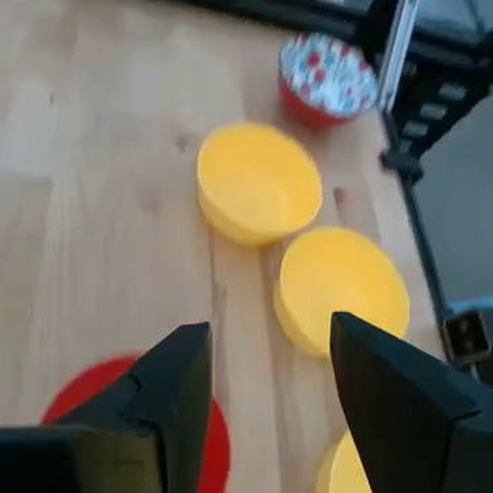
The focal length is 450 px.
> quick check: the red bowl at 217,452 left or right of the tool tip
Left.
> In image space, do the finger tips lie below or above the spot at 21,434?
Above.
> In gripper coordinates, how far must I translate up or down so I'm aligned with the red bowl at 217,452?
16.8 cm down.
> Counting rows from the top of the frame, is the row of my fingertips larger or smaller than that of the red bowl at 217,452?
Smaller.
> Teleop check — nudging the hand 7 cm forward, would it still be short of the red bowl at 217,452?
Yes.
